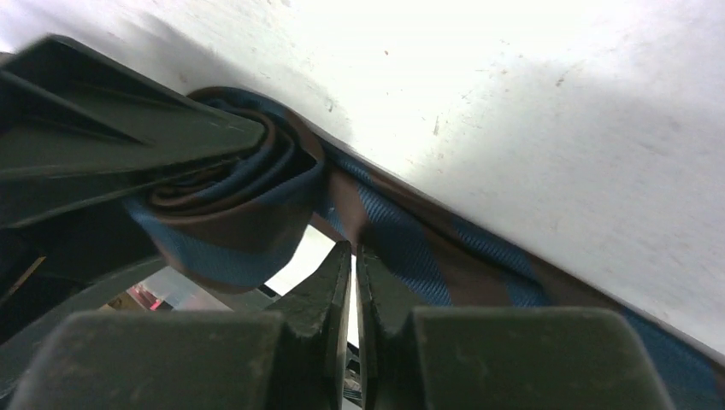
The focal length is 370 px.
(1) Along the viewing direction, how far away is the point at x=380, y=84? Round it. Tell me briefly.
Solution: The point at x=380, y=84 is at a depth of 11 cm.
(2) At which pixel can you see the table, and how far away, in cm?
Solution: x=513, y=137, 10 cm
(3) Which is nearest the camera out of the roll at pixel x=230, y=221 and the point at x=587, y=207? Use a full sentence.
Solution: Of the roll at pixel x=230, y=221 and the point at x=587, y=207, the lower depth value goes to the point at x=587, y=207.
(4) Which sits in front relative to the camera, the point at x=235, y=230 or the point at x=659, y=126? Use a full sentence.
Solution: For the point at x=235, y=230 versus the point at x=659, y=126, closer to the camera is the point at x=659, y=126.
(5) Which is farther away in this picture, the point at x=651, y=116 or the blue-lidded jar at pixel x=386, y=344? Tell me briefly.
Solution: The camera can't see the blue-lidded jar from here.
